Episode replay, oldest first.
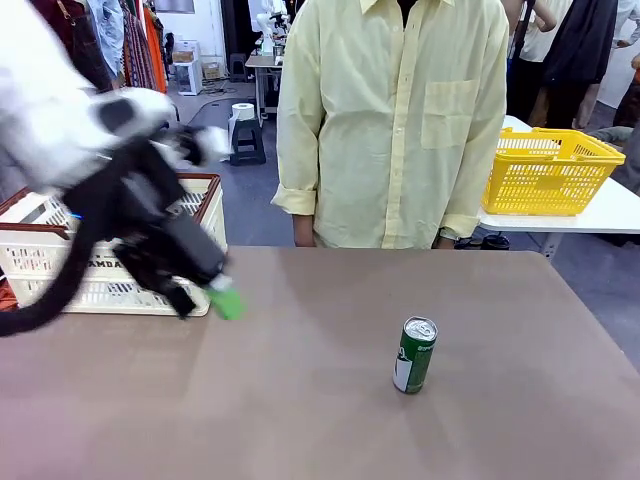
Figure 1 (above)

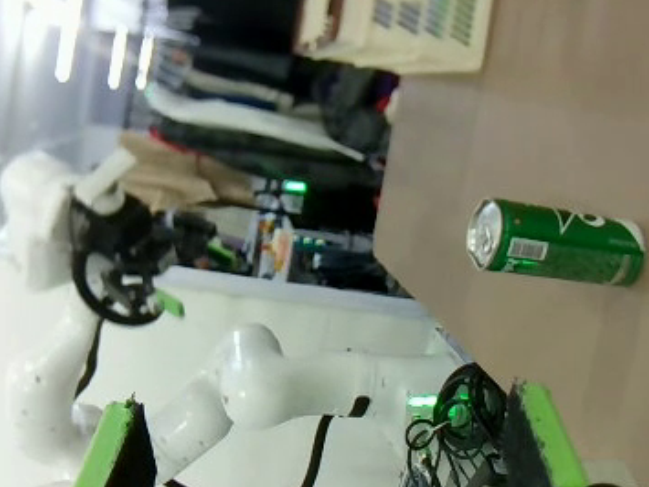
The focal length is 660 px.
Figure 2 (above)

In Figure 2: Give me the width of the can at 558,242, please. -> 4.8 centimetres
